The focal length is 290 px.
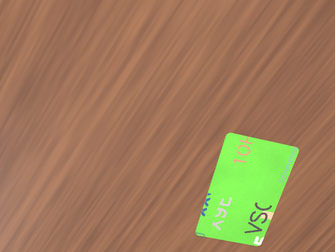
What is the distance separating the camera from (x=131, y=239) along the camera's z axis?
226 mm

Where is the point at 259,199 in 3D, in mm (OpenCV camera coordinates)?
(69, 54, 219)

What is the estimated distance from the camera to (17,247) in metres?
0.225

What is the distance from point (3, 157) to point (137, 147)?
93mm

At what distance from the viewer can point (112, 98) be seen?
0.192m

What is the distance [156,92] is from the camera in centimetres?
19.2

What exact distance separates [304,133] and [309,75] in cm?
4.0

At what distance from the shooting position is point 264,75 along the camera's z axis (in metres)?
0.191

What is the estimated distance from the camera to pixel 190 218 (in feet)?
0.730

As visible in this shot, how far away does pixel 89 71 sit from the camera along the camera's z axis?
0.186 meters

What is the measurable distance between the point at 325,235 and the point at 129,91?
18.9cm

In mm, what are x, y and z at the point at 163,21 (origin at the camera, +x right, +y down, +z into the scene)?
(-3, -63, 179)

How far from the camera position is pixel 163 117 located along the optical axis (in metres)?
0.197

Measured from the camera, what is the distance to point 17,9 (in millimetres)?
174

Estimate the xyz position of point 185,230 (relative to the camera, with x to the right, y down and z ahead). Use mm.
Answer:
(14, 81, 226)
